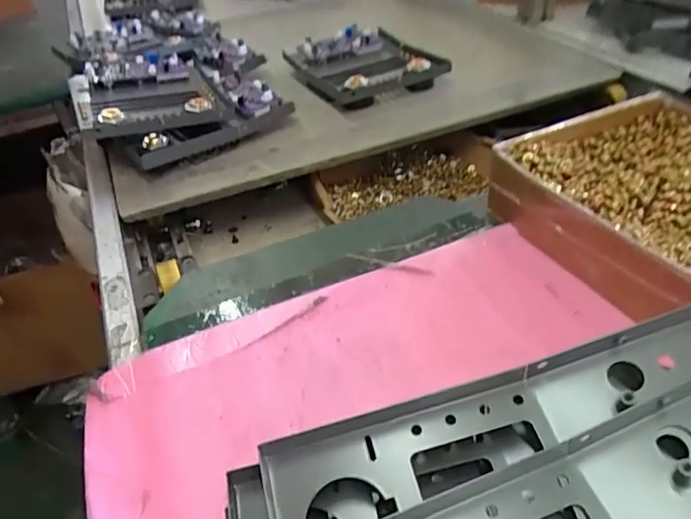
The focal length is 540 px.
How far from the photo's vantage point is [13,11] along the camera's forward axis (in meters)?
1.02

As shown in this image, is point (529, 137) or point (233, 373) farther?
point (529, 137)

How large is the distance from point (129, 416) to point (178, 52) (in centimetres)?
56.7

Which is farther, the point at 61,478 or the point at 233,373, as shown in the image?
the point at 61,478

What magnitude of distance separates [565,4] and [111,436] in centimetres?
80.1

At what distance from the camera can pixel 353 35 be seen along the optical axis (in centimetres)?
72.3

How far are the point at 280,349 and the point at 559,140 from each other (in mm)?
266

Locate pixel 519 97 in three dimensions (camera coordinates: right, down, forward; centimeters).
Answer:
(21.5, -20.0, 66.9)

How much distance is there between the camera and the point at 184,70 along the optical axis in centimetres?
70.4

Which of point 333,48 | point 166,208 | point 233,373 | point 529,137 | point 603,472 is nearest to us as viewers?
point 603,472

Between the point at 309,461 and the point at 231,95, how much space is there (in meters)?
0.53

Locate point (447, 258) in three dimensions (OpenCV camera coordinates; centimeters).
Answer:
(7.4, -0.1, 39.1)

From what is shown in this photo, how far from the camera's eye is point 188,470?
282 millimetres

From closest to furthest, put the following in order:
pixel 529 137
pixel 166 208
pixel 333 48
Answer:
1. pixel 529 137
2. pixel 166 208
3. pixel 333 48

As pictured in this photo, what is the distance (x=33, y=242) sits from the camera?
1.26 meters

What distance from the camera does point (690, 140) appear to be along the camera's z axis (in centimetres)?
41.2

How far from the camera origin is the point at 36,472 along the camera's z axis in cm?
112.6

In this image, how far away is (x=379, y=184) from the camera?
623 millimetres

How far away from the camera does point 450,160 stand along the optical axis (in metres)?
0.63

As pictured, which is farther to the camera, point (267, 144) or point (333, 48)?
point (333, 48)

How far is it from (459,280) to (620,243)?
101mm

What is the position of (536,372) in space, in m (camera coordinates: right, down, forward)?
(0.077, 0.046, 0.219)

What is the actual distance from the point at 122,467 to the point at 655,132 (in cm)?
44.3
